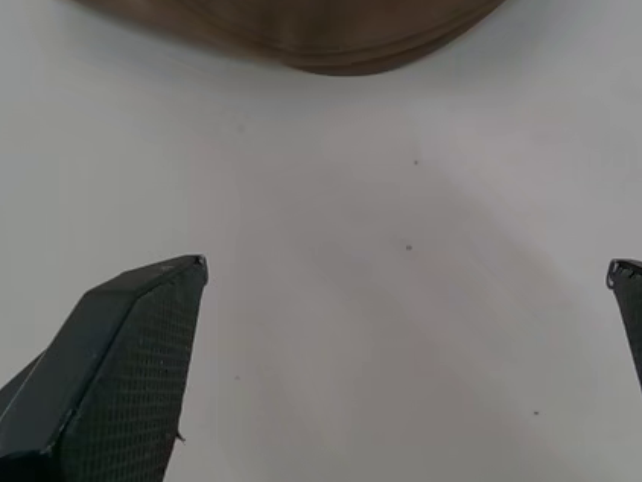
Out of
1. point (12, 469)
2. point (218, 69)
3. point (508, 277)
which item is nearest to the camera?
point (12, 469)

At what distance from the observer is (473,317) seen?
6.59 inches

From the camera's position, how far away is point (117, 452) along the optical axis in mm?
69

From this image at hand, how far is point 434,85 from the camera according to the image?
0.698ft

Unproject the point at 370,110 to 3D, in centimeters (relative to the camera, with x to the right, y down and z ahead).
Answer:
(1.8, -4.7, 21.4)

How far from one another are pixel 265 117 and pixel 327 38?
0.036 meters

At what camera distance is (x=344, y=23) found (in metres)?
0.207

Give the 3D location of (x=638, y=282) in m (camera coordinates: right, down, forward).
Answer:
(0.050, 0.006, 0.091)

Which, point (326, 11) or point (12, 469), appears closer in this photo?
point (12, 469)

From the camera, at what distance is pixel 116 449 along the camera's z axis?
0.069 m

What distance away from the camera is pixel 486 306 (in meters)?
0.169

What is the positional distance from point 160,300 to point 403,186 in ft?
0.415

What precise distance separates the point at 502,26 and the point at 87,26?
0.169m

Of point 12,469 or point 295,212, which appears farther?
point 295,212

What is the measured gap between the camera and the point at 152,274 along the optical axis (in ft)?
0.292

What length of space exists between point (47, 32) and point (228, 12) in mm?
96

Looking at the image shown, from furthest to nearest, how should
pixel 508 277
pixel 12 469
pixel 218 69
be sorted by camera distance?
pixel 218 69 > pixel 508 277 > pixel 12 469

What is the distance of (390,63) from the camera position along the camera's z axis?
219 mm

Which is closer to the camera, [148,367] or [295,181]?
[148,367]

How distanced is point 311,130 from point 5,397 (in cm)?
16.3

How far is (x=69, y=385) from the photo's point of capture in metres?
0.064

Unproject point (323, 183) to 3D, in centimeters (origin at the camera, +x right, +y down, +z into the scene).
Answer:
(0.1, -2.0, 20.5)

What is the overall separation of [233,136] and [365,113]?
0.049 meters
